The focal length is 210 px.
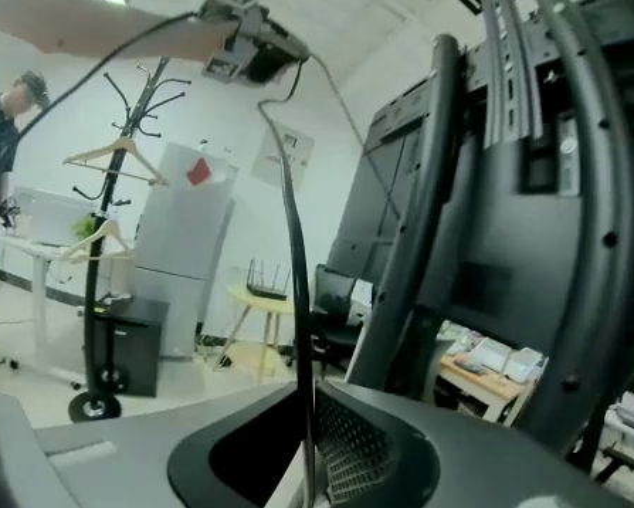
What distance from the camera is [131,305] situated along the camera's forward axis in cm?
96.1

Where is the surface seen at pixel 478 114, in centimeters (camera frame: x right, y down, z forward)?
(26.8, -24.0, 28.2)

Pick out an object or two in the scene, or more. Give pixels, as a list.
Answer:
- thin black cable (294, 247)

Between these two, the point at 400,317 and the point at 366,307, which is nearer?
the point at 400,317

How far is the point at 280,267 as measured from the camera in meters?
1.975

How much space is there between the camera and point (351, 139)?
2.172 meters

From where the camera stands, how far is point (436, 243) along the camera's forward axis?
335mm

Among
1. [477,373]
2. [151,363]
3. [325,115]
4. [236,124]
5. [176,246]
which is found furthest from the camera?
[325,115]

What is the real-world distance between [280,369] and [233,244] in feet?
3.998

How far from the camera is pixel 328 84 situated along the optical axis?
6.588ft

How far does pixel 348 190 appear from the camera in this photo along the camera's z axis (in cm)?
220.6

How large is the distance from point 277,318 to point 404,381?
3.143 ft

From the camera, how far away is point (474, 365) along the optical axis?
0.797 m

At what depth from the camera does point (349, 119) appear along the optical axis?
6.977 feet

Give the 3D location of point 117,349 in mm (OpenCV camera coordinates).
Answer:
(-1015, 457, 766)

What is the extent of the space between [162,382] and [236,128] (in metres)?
2.104

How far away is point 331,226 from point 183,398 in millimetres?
1896

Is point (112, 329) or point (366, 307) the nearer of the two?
point (112, 329)
